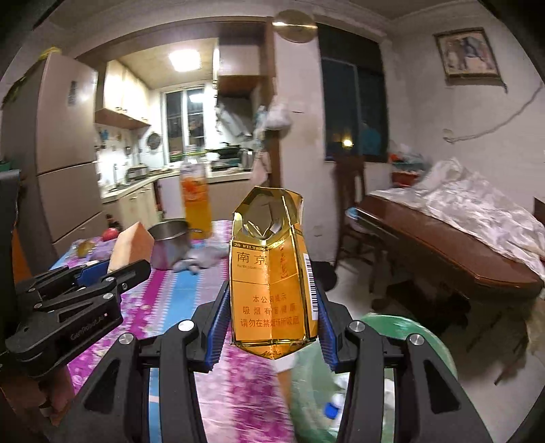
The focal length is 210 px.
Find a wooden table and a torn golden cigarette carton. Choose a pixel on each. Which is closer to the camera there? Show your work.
Wooden table: pixel (443, 252), depth ≈ 44.3 cm
Torn golden cigarette carton: pixel (271, 283), depth ≈ 11.3 cm
Compare the depths: 11.3 < 44.3
Closer to the camera: torn golden cigarette carton
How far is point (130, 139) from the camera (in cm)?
258.5
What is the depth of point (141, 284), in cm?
42.2
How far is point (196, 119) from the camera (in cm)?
307.0
